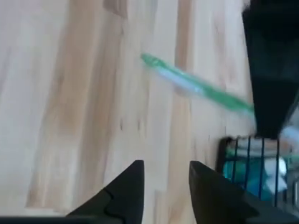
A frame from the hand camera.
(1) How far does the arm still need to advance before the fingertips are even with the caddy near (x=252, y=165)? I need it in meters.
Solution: 0.208 meters forward.
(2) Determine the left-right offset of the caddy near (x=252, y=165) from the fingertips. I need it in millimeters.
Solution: Estimate: 148 millimeters to the right.
